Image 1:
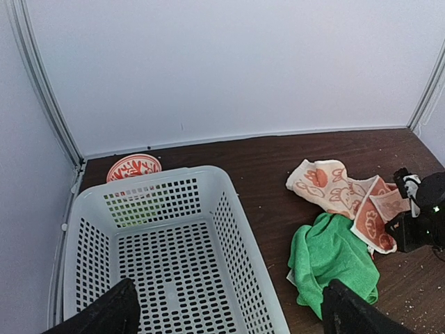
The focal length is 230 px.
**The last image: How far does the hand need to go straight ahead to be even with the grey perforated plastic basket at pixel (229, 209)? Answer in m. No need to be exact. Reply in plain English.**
Close to 0.24m.

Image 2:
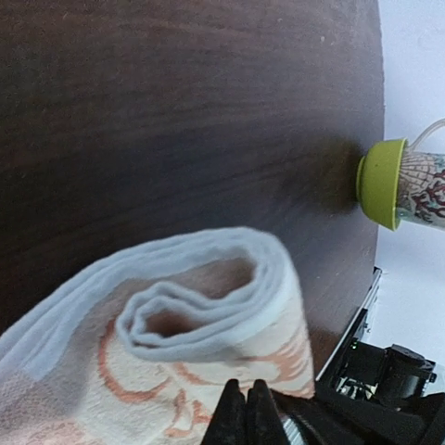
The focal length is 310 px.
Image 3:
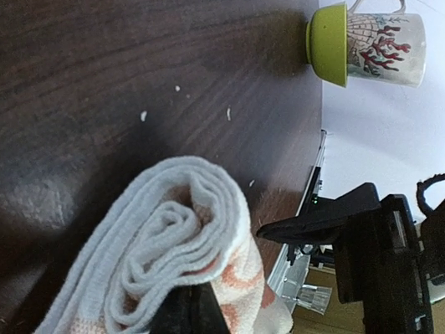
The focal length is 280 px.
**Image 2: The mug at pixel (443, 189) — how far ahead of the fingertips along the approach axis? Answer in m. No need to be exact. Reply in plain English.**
Close to 0.20m.

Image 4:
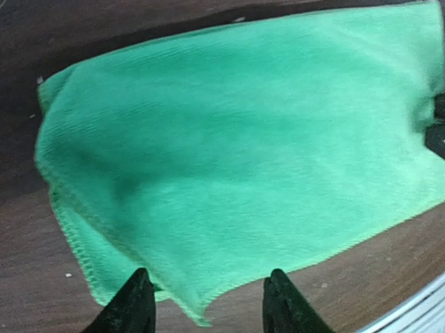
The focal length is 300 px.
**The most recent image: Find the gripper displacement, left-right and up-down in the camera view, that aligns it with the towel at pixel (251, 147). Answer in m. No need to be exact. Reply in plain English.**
Move 0.02m to the right and 0.01m up.

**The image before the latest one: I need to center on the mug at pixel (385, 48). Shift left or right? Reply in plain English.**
I'd say right.

